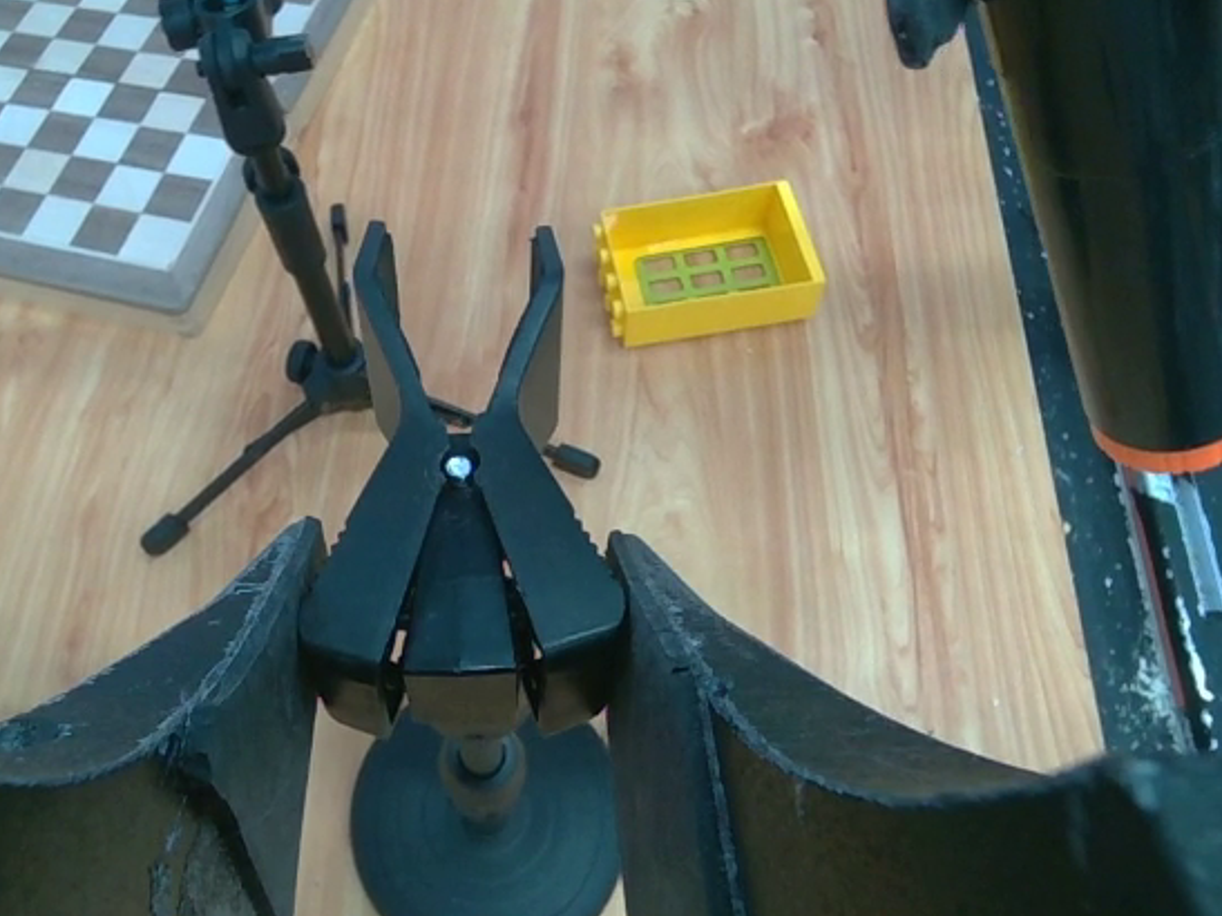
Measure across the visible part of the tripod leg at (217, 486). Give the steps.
Actual size ≈ 10.3 cm
Edges: (146, 551), (311, 403)
Size in pixels = √((311 - 146)² + (551 - 403)²) = 222 px
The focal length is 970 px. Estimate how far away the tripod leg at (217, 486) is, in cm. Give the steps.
Depth = focal length · actual size / size in pixels = 970 · 10.3 / 222 = 45.0 cm
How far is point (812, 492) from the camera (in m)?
0.445
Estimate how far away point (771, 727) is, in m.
0.078
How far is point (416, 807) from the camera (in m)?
0.383
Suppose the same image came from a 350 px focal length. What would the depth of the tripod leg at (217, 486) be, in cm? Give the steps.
Depth = focal length · actual size / size in pixels = 350 · 10.3 / 222 = 16.2 cm
